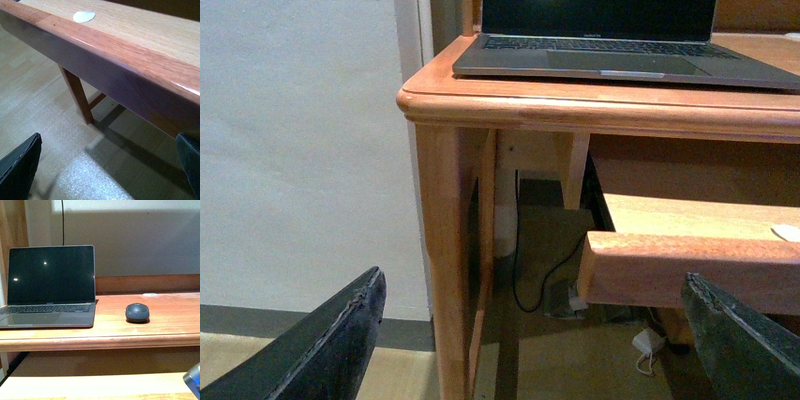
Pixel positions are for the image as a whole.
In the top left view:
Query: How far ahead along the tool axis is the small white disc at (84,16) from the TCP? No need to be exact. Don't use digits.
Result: One hundred thirty-eight millimetres.
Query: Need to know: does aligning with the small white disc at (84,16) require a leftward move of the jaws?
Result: Yes.
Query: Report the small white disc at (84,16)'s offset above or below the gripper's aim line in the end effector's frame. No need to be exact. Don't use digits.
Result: Sixty millimetres up.
